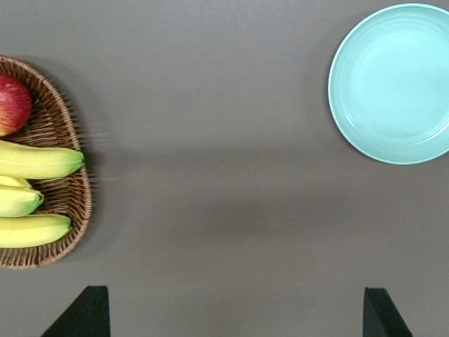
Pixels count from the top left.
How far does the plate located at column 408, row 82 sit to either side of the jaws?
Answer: Best guess: 190mm right.
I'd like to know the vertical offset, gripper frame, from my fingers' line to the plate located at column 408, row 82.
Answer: 93mm up in the tool frame.
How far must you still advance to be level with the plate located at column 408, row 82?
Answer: The plate located at column 408, row 82 is 386mm ahead.
